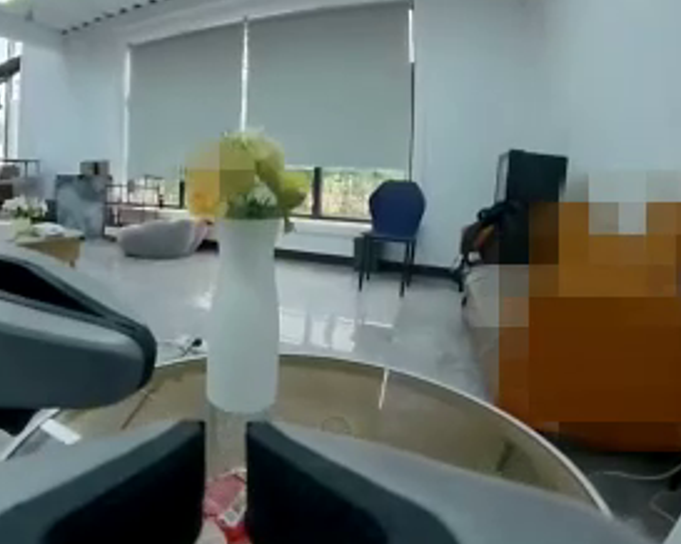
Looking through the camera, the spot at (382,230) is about 302 cm away.
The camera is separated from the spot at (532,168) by 253 cm.
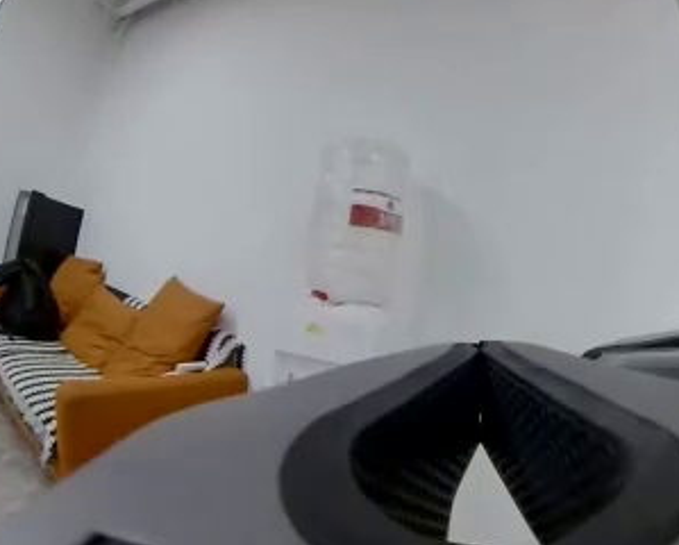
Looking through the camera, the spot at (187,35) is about 209 cm away.
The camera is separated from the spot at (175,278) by 168 cm.
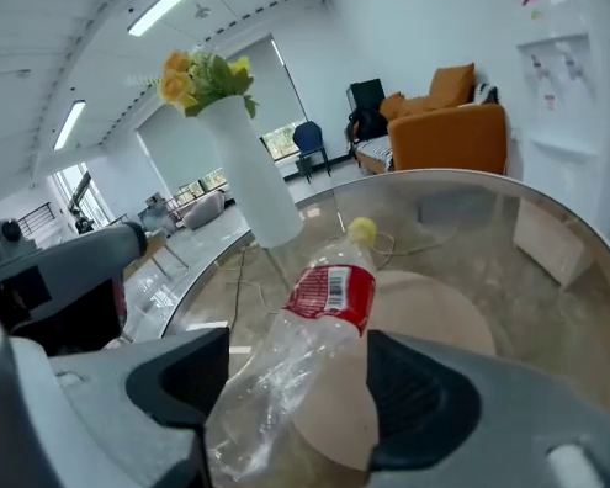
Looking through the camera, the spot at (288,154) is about 330 cm away.
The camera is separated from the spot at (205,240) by 235 cm.
